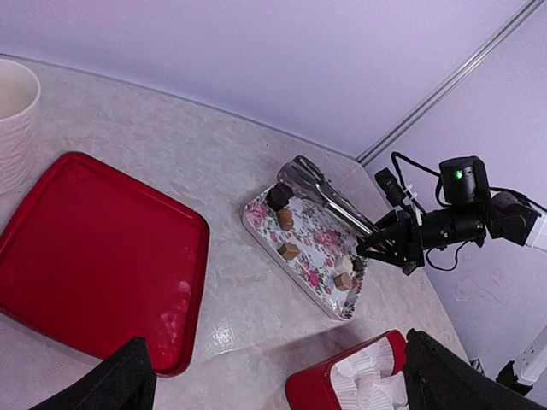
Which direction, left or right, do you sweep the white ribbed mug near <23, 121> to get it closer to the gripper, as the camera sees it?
Right
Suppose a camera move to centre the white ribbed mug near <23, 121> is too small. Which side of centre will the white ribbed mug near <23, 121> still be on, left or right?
Left
